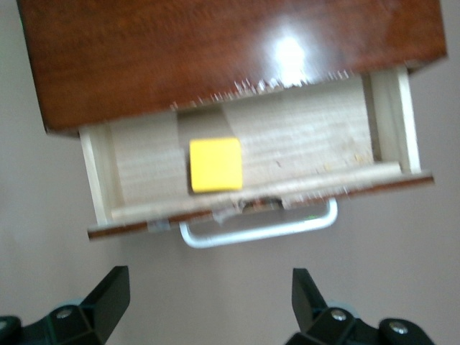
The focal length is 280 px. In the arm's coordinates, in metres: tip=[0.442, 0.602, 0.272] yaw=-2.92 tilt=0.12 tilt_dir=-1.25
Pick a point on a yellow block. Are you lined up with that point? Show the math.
Yellow block: pixel (216, 169)
Spot straight below the gripper: (225, 211)
Gap right in the picture ≈ -0.003 m
Gap up in the picture ≈ 0.064 m
Picture right, in the arm's axes = (cos(yaw), sin(yaw)) = (cos(-2.92), sin(-2.92)) = (-0.976, -0.220)
Picture up, in the arm's axes = (-sin(yaw), cos(yaw)) = (0.220, -0.976)
Move = gap right × picture right + gap up × picture up = -0.003 × (-0.976, -0.220) + 0.064 × (0.220, -0.976) = (0.017, -0.062) m
Goal = tip + move = (0.442, 0.602) + (0.017, -0.062) = (0.459, 0.540) m
Distance to move = √(0.017² + (-0.062)²) = 0.064 m
Lined up (within 0.02 m)? 0.064 ≥ 0.02, so no
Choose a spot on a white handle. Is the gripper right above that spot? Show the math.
White handle: pixel (205, 241)
Spot straight below the gripper: (225, 211)
Gap right in the picture ≈ -0.018 m
Gap up in the picture ≈ -0.011 m
Picture right, in the arm's axes = (cos(yaw), sin(yaw)) = (cos(-2.92), sin(-2.92)) = (-0.976, -0.220)
Picture up, in the arm's axes = (-sin(yaw), cos(yaw)) = (0.220, -0.976)
Move = gap right × picture right + gap up × picture up = -0.018 × (-0.976, -0.220) + (-0.011) × (0.220, -0.976) = (0.015, 0.015) m
Goal = tip + move = (0.442, 0.602) + (0.015, 0.015) = (0.457, 0.617) m
Distance to move = √(0.015² + 0.015²) = 0.021 m
Lined up (within 0.02 m)? 0.021 ≥ 0.02, so no
